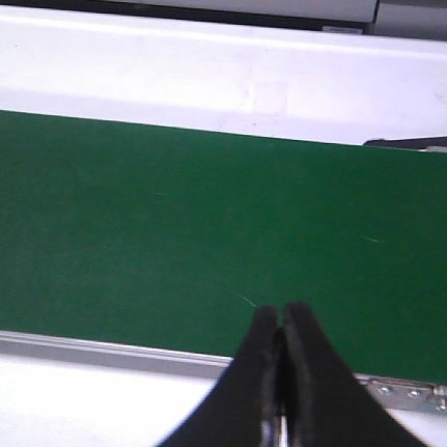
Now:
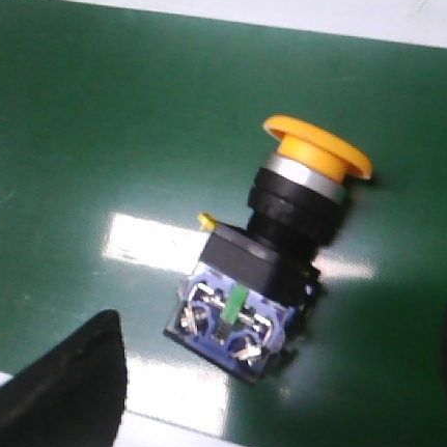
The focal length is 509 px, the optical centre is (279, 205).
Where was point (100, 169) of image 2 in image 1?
[1, 205]
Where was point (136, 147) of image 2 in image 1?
[27, 191]
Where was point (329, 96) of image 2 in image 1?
[148, 159]
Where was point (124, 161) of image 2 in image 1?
[18, 199]
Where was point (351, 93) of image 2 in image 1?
[161, 158]
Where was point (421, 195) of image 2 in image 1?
[198, 206]
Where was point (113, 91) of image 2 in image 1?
[14, 161]
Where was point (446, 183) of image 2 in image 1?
[212, 199]
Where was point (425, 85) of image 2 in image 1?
[201, 153]
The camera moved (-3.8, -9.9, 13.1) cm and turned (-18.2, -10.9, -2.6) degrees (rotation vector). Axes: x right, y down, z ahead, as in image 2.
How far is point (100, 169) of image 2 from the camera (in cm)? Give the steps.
Match in image 1: (1, 205)
Lens distortion: small
Without the rotation = (1, 205) rotated by (18.2, 10.9, 2.6) degrees = (110, 34)
Parallax in y = 34 - 169 = -135 px
Pixels from centre = 34 - 205 = -171 px
Depth = (focal length * move down - pixels from centre * move ahead) / parallax = (509 * (-9.9) - (-171) * 13.1) / (-135) = (-5039.1 - (-2240.1)) / (-135) = -2799 / (-135) = 20.7 cm
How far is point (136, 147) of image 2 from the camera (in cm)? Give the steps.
Match in image 1: (27, 191)
Lens distortion: small
Without the rotation = (27, 191) rotated by (18.2, 10.9, 2.6) degrees = (132, 19)
Parallax in y = 19 - 147 = -128 px
Pixels from centre = 19 - 205 = -186 px
Depth = (focal length * move down - pixels from centre * move ahead) / parallax = (509 * (-9.9) - (-186) * 13.1) / (-128) = (-5039.1 - (-2436.6)) / (-128) = -2602.5 / (-128) = 20.3 cm
